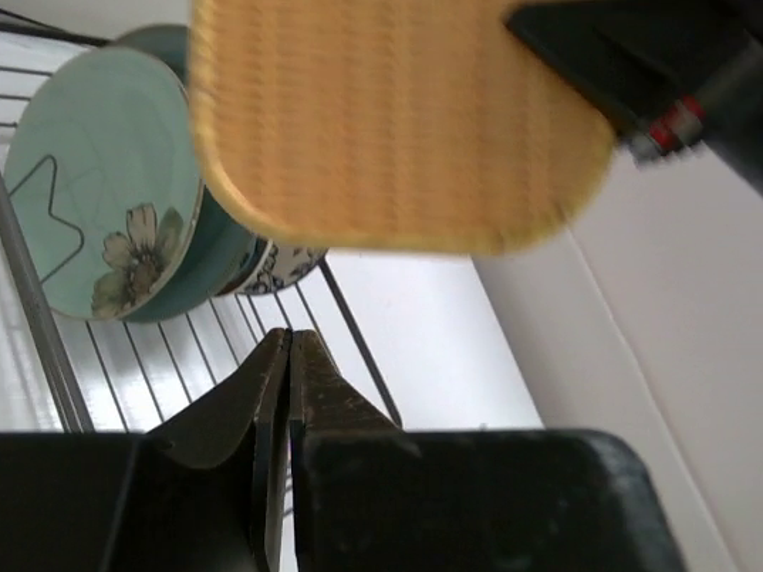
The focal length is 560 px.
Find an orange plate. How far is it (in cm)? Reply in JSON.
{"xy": [401, 78], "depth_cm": 25.4}
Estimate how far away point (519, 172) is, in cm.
25.3
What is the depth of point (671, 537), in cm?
3.1
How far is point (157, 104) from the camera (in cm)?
37.1
